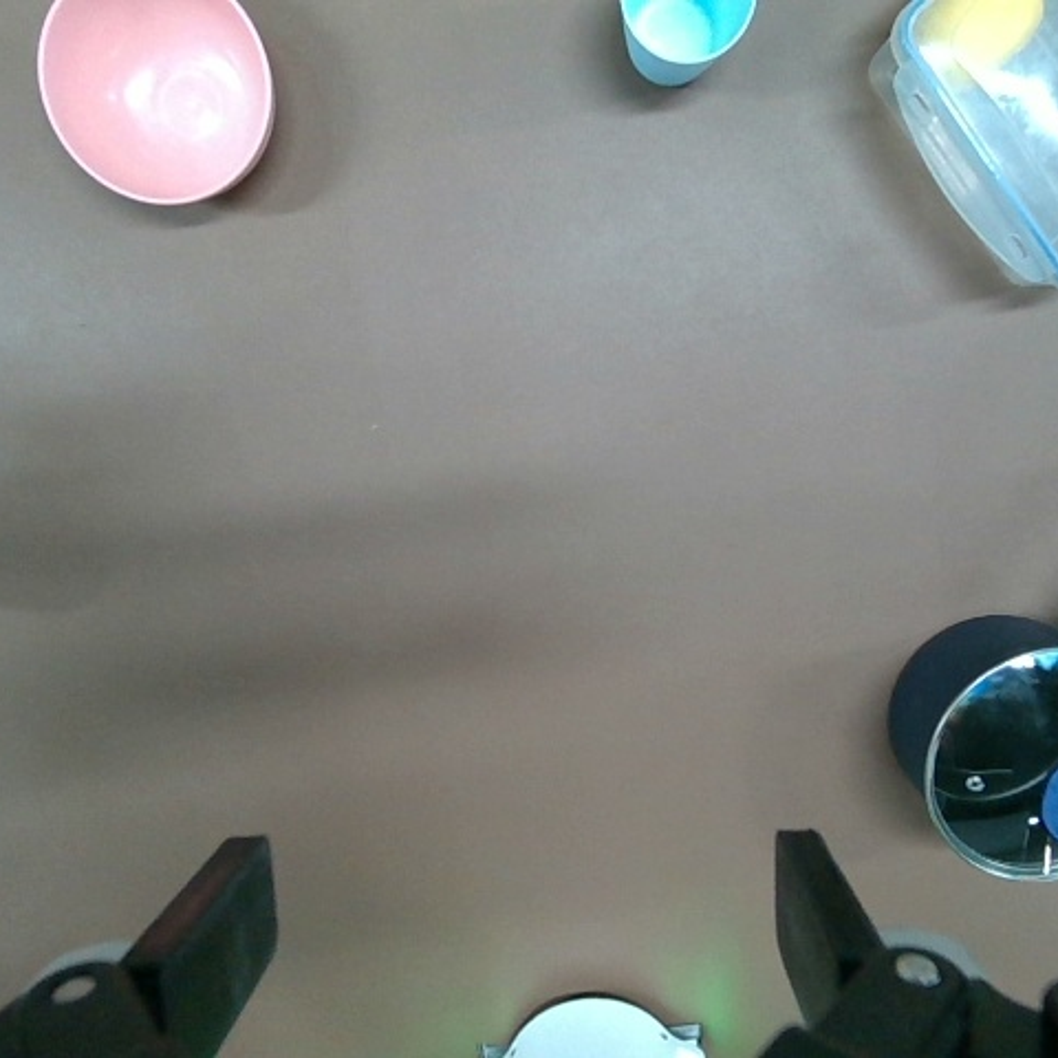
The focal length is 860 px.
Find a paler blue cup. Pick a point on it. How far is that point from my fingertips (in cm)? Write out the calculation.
Where the fingertips would meet: at (529, 843), depth: about 16.4 cm
Paler blue cup: at (675, 38), depth: about 53.4 cm
Forward = object depth - fingertip depth = 53.4 - 16.4 = 37.0 cm
Right of the fingertips: about 6.8 cm
Down from the fingertips: about -37.2 cm
Total distance = sqrt(forward^2 + right^2 + down^2) = sqrt(37.0^2 + 6.8^2 + (-37.2)^2) = 52.9 cm
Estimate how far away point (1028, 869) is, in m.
0.581
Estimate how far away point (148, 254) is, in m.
0.564
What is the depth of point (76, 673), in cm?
62.8
